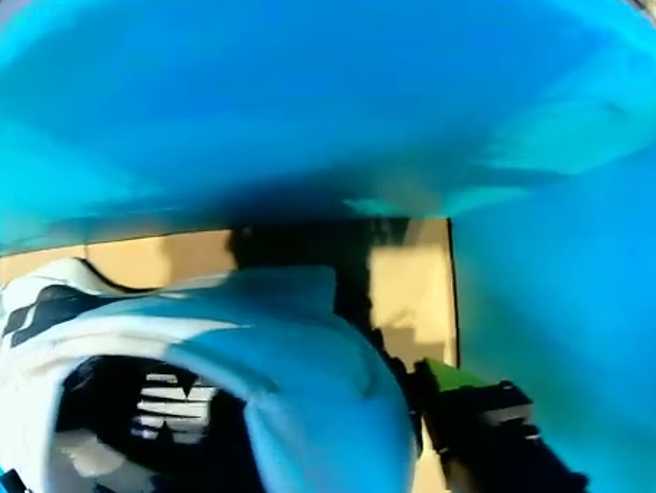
the point at x=561, y=305 range from camera = 0.07 meters
distance the point at x=591, y=440 to the point at x=545, y=289 = 0.05 meters
the point at x=591, y=440 z distance from camera = 0.05 meters
range delta the point at x=545, y=289 minus the point at x=593, y=279 = 0.02 meters
distance from camera to the point at x=545, y=405 = 0.07 meters
measured depth of the point at x=587, y=194 = 0.06 meters
camera-to-point at x=575, y=417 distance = 0.06 meters
